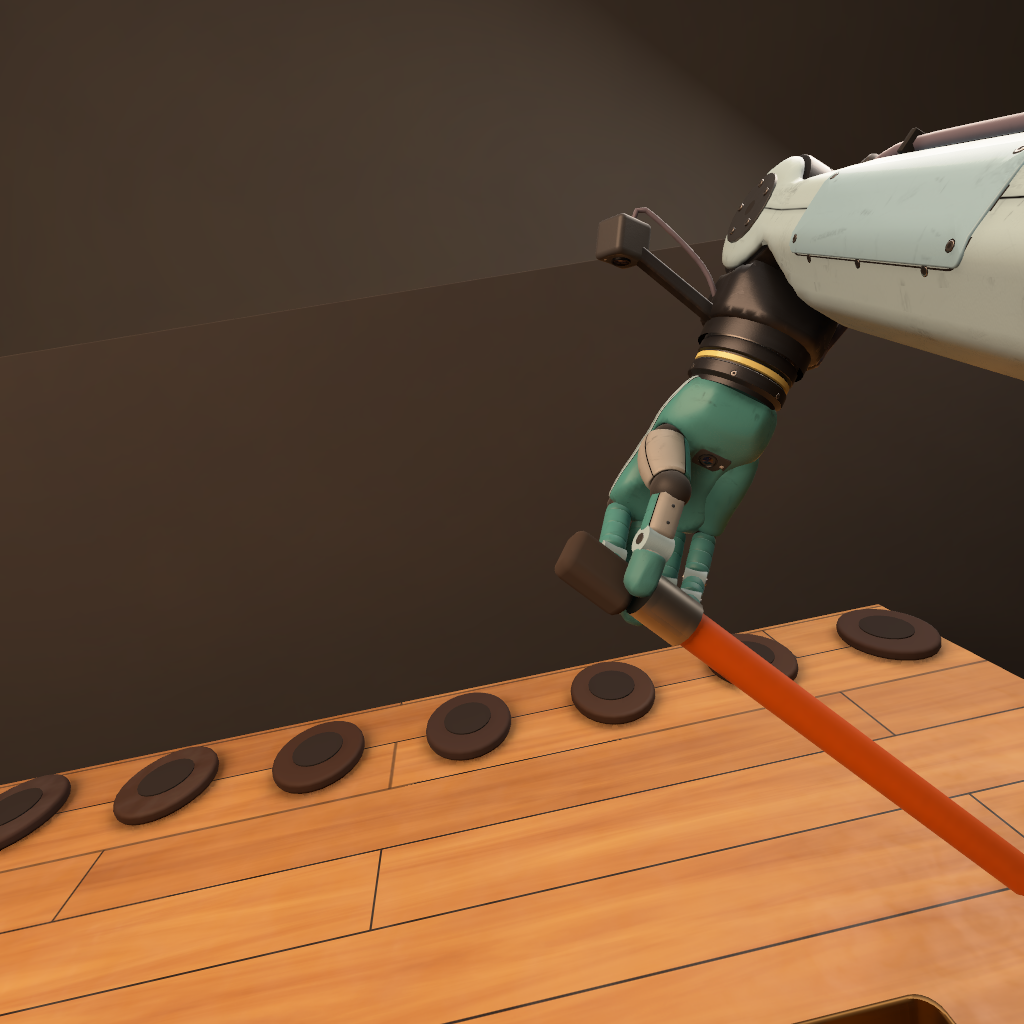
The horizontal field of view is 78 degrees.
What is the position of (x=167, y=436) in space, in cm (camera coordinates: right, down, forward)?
(-62.5, -13.7, 113.9)

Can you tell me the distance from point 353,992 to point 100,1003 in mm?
250

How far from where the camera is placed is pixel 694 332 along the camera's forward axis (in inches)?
47.18

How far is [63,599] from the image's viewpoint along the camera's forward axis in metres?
1.18

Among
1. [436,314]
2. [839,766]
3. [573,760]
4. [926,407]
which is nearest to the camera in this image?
[839,766]

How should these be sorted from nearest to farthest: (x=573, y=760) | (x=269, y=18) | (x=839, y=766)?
(x=839, y=766)
(x=573, y=760)
(x=269, y=18)

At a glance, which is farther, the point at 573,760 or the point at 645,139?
the point at 645,139

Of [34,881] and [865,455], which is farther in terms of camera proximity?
[865,455]

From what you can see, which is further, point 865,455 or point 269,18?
point 269,18

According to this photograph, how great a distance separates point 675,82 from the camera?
182.3 centimetres

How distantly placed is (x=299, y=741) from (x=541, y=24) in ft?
6.35

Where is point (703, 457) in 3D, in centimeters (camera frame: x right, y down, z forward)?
(11.7, -3.3, 38.3)

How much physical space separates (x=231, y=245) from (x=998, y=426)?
6.443 feet

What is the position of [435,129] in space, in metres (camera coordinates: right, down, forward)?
(-0.217, -1.087, 1.784)

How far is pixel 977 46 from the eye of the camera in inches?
74.37

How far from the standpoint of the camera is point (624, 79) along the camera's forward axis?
1.81 meters

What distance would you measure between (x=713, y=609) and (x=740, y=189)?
134.6cm

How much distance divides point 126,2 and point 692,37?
5.050 ft

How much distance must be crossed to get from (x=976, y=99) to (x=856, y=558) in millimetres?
1636

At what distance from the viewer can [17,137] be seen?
66.29 inches

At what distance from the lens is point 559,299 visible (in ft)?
3.81

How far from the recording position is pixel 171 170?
1.74m

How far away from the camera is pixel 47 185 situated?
1.71 m
